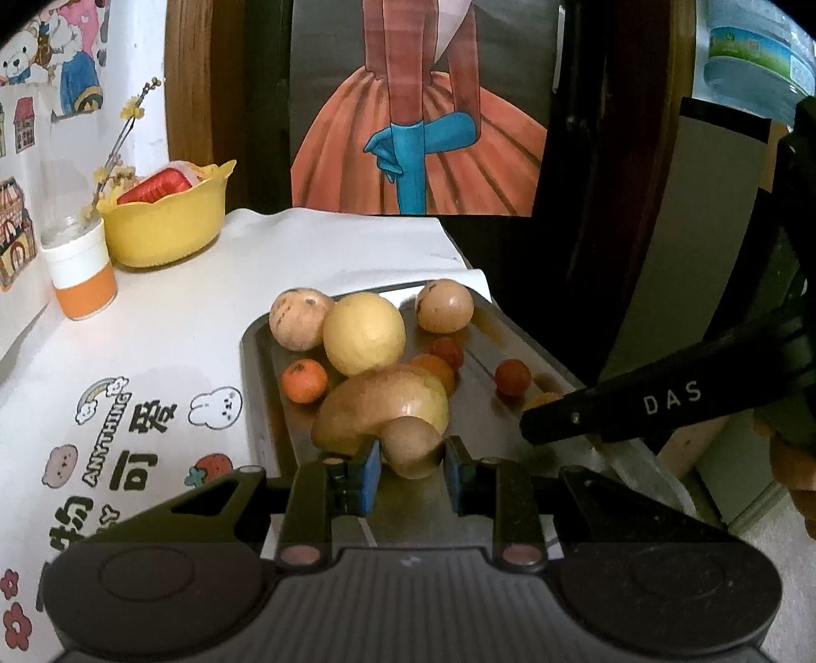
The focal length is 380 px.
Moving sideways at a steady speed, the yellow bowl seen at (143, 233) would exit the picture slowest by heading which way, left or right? Right
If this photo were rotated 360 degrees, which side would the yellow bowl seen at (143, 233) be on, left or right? Left
